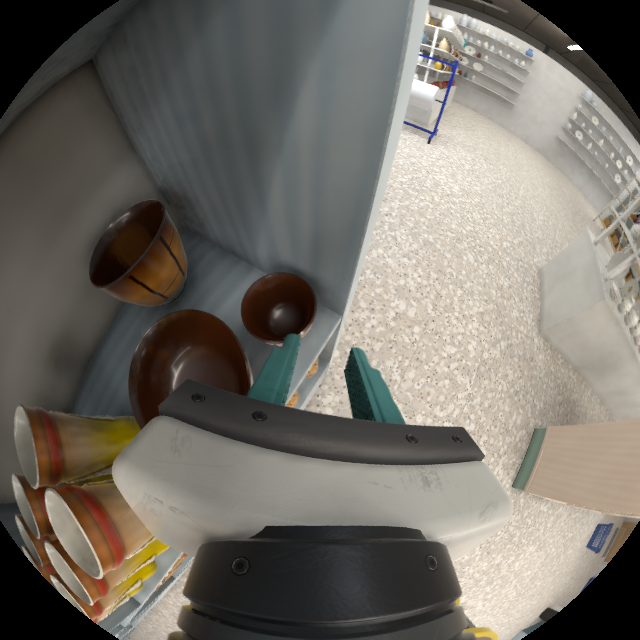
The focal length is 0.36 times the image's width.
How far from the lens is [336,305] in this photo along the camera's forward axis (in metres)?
0.28

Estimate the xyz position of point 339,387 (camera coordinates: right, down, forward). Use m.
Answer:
(0.094, 0.325, 1.061)

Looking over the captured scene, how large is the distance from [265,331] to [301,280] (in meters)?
0.08

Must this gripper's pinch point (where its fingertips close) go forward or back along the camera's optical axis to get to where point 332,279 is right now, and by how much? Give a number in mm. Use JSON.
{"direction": "forward", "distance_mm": 49}

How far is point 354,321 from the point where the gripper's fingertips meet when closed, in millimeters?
1008

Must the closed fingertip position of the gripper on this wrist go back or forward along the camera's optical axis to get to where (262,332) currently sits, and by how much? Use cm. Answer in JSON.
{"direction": "forward", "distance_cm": 7.9}

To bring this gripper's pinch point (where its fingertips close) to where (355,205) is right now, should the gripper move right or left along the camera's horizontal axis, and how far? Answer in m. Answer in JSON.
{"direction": "right", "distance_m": 0.020}

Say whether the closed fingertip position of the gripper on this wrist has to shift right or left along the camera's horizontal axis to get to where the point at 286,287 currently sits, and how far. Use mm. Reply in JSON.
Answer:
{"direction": "left", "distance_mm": 43}

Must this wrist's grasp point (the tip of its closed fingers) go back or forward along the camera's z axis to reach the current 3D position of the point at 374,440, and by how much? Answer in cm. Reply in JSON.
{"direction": "back", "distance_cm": 12.1}

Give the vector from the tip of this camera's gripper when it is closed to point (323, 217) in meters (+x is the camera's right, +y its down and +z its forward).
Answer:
(0.000, -0.104, -0.026)

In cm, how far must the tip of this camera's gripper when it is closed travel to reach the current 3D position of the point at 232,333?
10.0

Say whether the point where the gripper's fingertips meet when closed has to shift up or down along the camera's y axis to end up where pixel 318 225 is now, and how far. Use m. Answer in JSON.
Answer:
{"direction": "up", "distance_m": 0.103}

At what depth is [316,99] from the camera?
0.245ft

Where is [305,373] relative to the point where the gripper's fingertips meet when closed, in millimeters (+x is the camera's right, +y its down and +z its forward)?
(-21, 39, 97)

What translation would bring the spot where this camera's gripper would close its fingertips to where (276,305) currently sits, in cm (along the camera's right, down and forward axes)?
(-6.0, -4.7, 11.1)

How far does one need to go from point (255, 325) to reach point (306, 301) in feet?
0.22

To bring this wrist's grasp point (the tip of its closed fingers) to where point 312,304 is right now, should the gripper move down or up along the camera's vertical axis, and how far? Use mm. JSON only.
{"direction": "up", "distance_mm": 45}

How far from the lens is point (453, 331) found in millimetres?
1158

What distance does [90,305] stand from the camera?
0.792ft

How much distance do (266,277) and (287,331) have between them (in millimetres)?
75
